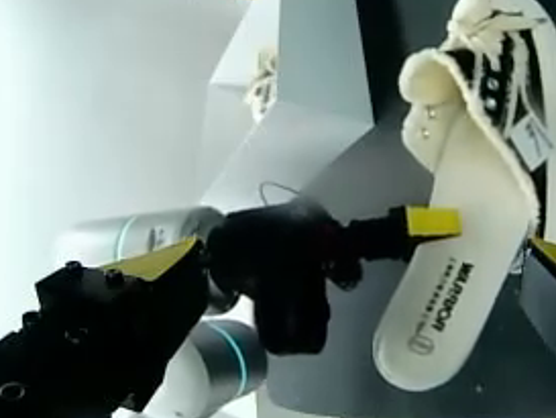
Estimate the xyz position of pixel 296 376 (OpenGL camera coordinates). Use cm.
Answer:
(1.8, -27.7, -67.2)

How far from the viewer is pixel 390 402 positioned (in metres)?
0.454

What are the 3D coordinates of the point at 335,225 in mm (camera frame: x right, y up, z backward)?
(42, -12, -325)

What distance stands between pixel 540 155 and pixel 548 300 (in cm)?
21.6

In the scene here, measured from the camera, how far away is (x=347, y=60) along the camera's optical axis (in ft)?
1.876

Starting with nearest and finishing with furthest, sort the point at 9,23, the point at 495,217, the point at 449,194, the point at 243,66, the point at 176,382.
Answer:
the point at 495,217
the point at 449,194
the point at 176,382
the point at 243,66
the point at 9,23

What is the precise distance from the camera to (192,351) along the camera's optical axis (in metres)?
0.356

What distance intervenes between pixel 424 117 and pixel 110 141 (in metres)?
1.567

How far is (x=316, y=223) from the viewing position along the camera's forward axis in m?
0.319

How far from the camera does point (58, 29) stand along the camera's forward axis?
161.4 centimetres

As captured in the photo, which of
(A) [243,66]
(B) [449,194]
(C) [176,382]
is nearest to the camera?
(B) [449,194]

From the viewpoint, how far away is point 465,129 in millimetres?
300

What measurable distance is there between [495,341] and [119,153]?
1599mm

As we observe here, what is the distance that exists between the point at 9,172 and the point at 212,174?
1.154 metres

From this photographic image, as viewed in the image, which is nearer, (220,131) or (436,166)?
(436,166)

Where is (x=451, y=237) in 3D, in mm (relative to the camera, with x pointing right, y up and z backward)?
(118, -23, -284)

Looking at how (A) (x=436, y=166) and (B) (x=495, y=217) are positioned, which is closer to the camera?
(B) (x=495, y=217)

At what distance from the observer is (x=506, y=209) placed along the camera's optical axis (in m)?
0.263

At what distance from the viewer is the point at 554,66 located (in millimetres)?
273

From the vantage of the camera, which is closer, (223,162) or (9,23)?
(223,162)

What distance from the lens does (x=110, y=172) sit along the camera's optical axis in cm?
164.2

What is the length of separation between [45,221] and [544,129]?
166.8 cm

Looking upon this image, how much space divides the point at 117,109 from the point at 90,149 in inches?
8.16
